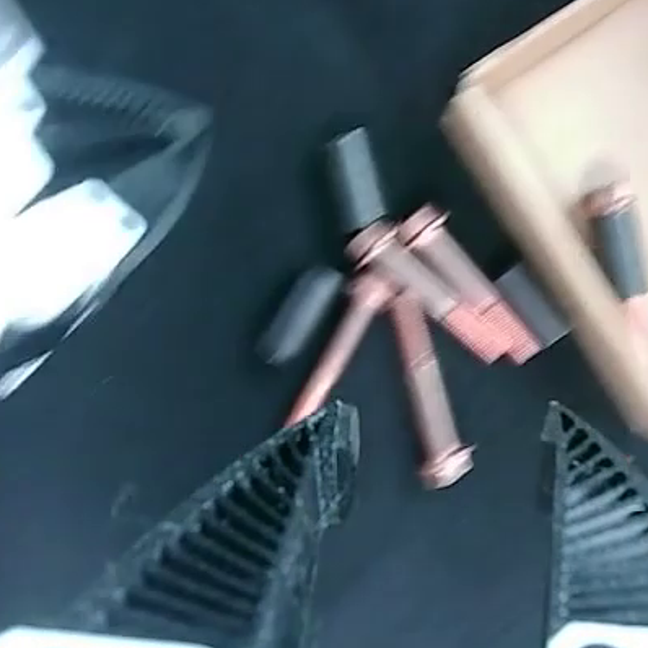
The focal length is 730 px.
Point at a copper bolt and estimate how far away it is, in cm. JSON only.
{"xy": [448, 458], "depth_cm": 29.4}
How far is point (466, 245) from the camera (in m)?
0.299
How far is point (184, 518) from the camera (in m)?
0.099
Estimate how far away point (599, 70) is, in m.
0.303
